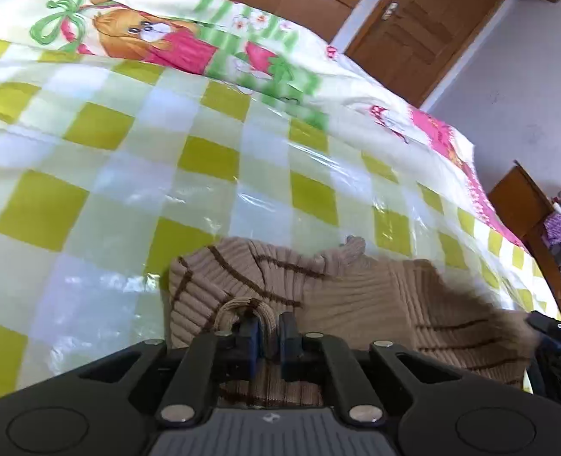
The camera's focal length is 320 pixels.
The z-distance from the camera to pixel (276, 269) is 8.9 in.
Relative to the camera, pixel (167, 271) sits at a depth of 7.8 in.
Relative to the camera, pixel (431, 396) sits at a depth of 2.4 in.
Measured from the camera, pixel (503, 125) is 72.5 in away.
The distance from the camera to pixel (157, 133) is 10.9 in.
